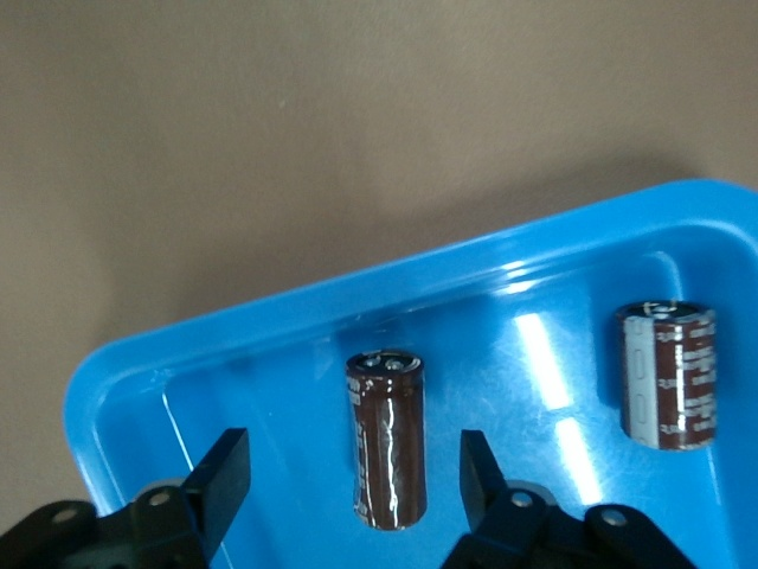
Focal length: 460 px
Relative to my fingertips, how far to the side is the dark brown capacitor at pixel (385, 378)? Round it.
My estimate is 0.01m to the right.
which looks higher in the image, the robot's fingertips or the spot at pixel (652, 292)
The spot at pixel (652, 292) is higher in the image.
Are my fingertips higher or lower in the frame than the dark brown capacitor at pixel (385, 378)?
The fingertips are lower in the frame.
